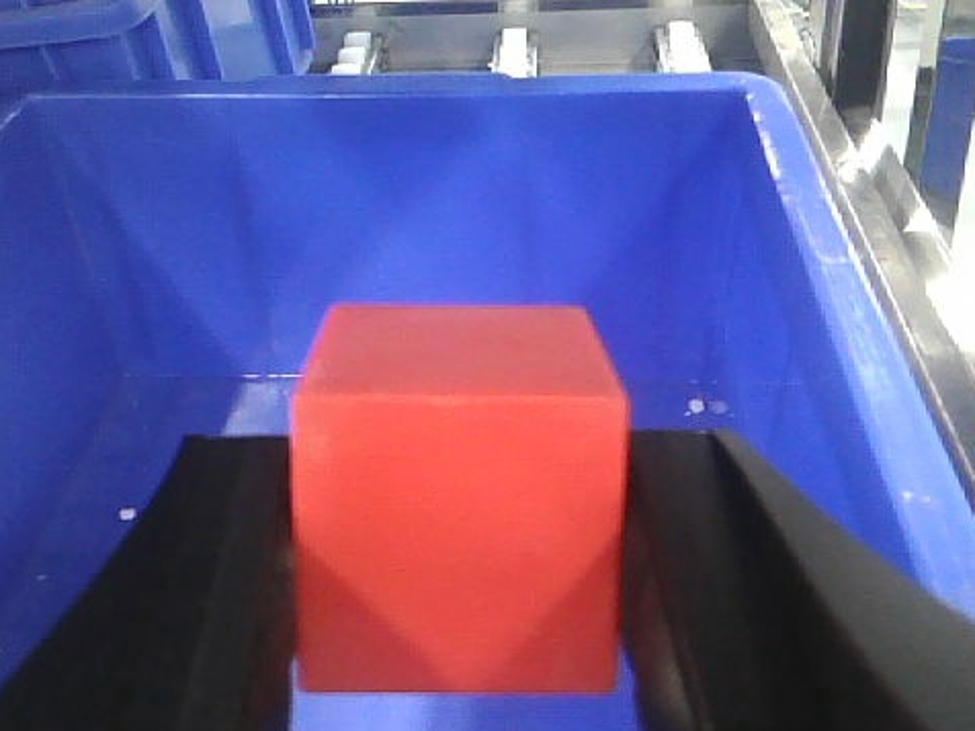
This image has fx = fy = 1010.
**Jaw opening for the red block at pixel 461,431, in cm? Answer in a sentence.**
Width-wise, the red block at pixel 461,431 comes in at 3.4 cm.

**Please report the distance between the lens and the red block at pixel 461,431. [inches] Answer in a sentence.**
The red block at pixel 461,431 sits 4.0 in from the camera.

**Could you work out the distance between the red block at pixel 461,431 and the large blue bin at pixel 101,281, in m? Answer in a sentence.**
The red block at pixel 461,431 and the large blue bin at pixel 101,281 are 0.468 m apart.

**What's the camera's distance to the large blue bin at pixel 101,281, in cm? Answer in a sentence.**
The estimated depth of the large blue bin at pixel 101,281 from the camera is 53.1 cm.

